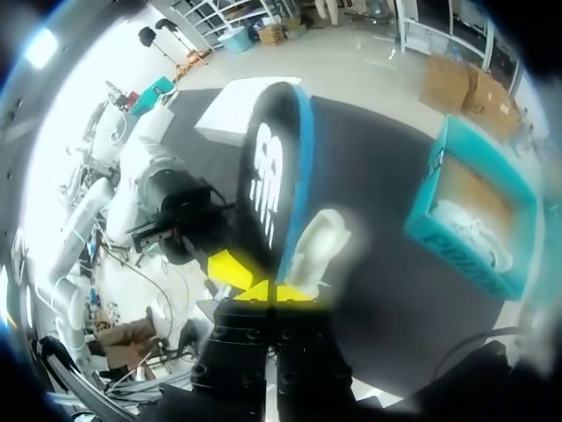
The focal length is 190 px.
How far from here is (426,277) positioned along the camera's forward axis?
31.9 cm

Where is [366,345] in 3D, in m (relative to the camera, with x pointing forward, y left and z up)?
(0.331, -0.226, -0.329)

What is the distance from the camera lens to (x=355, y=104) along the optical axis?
1.394m

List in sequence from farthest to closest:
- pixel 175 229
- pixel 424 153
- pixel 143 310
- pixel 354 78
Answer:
pixel 143 310
pixel 354 78
pixel 424 153
pixel 175 229

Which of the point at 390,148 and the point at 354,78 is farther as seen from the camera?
the point at 354,78

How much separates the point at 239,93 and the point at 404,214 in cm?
69.7

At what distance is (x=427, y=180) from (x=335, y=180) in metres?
0.246

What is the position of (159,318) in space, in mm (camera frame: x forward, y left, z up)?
(1627, 1381, -1255)

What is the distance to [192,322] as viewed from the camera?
1.032m

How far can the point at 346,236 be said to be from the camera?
417 mm

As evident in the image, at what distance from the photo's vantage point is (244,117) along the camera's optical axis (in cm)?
54.3

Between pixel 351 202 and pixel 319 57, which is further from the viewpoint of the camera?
pixel 319 57

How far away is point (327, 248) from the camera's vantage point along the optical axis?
0.396 m

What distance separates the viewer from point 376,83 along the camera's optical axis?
4.420 ft

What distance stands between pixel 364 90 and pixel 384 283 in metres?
1.817

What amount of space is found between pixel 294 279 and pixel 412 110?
177.7 cm

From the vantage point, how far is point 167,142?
92.9 centimetres

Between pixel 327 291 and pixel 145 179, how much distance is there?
43.8 cm

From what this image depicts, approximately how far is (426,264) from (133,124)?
2307 mm

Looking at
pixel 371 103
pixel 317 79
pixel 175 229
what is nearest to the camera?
pixel 175 229

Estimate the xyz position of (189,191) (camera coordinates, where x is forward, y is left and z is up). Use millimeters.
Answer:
(191, 96, 25)

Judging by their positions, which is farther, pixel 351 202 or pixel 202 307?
pixel 202 307

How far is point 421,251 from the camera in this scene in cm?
34.1
